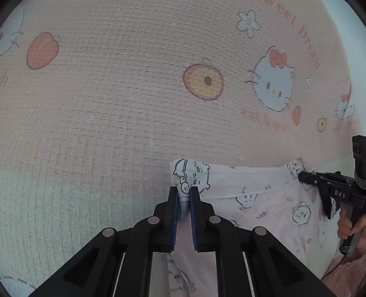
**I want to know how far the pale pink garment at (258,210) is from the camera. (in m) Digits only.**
0.150

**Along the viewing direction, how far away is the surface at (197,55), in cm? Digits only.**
17.9

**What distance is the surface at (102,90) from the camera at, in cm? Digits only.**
14.6

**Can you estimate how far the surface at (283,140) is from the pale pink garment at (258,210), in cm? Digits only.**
18.7

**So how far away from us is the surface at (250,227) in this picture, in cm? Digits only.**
13.6

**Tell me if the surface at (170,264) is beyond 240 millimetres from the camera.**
No

